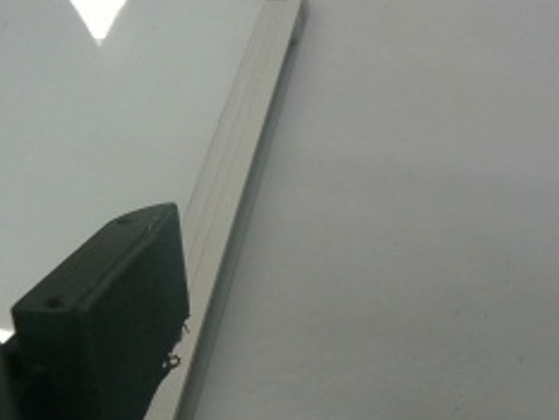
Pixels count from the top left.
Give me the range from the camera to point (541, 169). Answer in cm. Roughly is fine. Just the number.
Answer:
18
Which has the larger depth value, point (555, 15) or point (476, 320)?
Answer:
point (555, 15)
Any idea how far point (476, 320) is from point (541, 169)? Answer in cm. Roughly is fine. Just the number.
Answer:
7
